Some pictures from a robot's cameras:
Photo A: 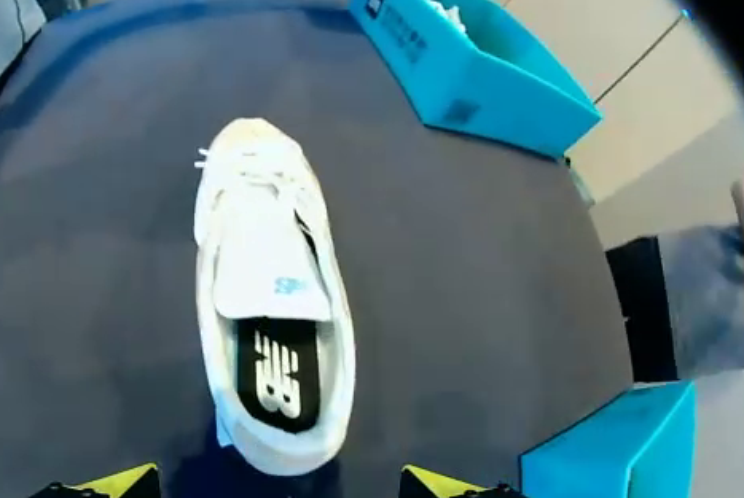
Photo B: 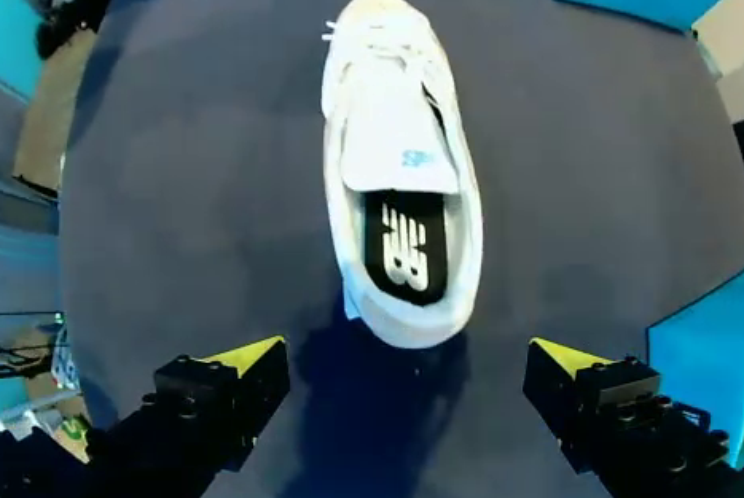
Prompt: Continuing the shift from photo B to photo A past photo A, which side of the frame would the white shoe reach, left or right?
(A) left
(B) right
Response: (A)

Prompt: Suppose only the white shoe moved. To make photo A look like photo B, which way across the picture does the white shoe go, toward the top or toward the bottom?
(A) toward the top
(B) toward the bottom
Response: (A)

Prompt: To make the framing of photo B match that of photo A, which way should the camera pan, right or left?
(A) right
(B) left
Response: (A)

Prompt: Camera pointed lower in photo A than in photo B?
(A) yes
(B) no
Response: (B)

